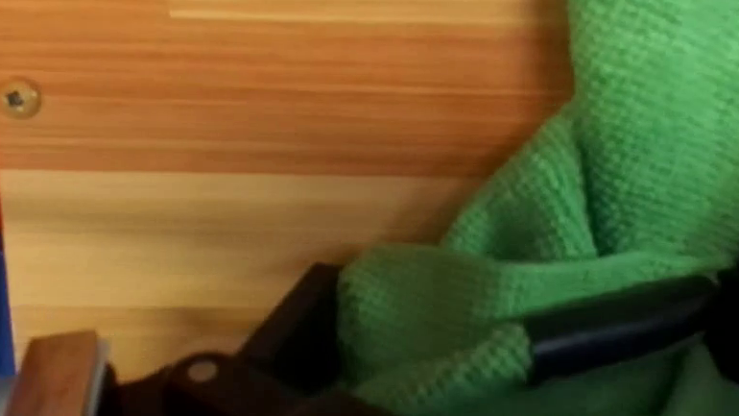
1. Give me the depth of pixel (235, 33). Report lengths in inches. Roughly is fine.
~6 in.
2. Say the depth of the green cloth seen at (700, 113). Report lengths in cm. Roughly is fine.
~13 cm.
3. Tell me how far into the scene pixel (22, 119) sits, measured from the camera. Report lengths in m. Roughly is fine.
~0.15 m.
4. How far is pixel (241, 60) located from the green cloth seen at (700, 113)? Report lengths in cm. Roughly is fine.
~9 cm.
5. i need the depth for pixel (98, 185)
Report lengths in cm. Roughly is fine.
~15 cm.
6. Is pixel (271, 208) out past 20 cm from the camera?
No.
